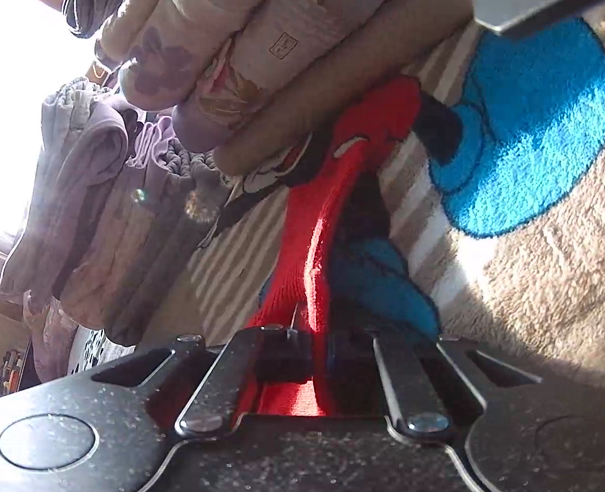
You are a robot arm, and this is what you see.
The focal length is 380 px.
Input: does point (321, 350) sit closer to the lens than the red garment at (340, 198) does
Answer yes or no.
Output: yes
